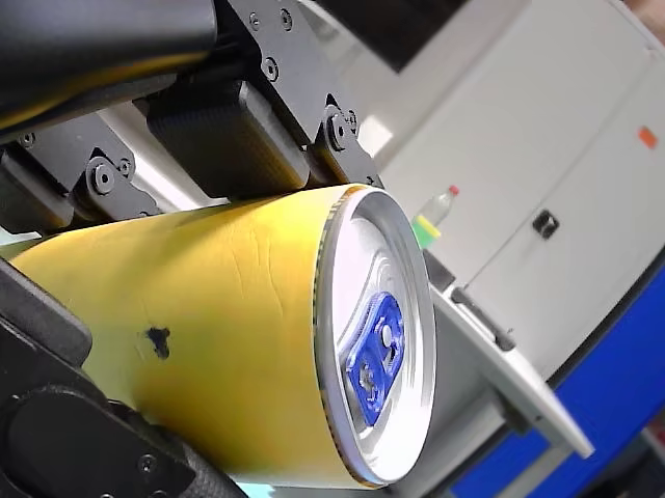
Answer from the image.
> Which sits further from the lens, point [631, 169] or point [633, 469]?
Point [633, 469] is the farther one.
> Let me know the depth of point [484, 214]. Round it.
About 2.2 m from the camera.
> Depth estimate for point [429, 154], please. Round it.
Depth: 2.2 m.
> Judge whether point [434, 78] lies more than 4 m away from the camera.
No.
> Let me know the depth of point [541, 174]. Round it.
Maybe 2.2 m.
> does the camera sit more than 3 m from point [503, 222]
No.
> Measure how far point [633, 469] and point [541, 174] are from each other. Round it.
1.3 m or so.
